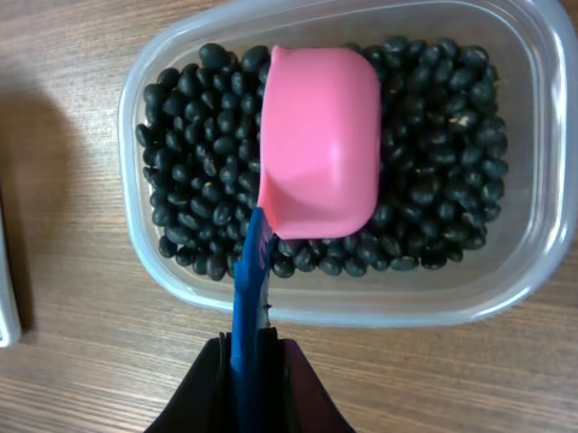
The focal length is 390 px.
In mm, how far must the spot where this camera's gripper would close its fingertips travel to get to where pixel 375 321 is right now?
61

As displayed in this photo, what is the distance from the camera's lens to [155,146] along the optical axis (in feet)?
0.52

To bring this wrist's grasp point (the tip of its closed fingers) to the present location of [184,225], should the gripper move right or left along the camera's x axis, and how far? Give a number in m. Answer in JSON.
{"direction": "left", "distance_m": 0.035}

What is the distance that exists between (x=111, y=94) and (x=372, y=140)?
0.622 feet

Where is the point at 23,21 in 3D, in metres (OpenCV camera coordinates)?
(-0.187, -0.138, 0.257)

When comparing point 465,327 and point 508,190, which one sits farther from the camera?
point 465,327

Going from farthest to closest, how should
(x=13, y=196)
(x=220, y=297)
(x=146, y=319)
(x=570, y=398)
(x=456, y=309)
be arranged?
1. (x=13, y=196)
2. (x=146, y=319)
3. (x=570, y=398)
4. (x=220, y=297)
5. (x=456, y=309)

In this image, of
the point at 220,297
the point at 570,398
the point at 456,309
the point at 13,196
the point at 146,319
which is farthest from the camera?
the point at 13,196

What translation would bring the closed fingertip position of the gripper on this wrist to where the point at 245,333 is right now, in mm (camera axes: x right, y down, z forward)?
(0, -10, -14)

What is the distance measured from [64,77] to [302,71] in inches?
8.14

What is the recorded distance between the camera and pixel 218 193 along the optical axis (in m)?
0.15

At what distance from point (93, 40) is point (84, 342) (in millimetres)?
213

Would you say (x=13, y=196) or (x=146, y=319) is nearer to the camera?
(x=146, y=319)

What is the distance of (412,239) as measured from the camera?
0.16m

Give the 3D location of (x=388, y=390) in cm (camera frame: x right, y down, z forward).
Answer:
(5.3, 9.5, 21.7)

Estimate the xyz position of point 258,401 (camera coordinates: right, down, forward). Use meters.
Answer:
(-0.006, 0.035, 0.073)

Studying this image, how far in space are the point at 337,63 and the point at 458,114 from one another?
5.5 cm

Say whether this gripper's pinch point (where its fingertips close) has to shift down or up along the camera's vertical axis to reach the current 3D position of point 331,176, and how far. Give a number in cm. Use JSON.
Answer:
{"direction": "up", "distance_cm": 4.8}

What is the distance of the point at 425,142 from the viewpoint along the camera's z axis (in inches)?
6.26

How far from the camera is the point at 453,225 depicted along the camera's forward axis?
0.511ft

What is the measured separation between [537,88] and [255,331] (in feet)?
0.37

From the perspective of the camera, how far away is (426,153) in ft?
0.52

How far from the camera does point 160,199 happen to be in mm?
161

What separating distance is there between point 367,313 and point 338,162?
0.06 metres

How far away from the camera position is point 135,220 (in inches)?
6.34

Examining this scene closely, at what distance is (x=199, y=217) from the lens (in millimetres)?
158

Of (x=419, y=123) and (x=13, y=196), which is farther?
(x=13, y=196)
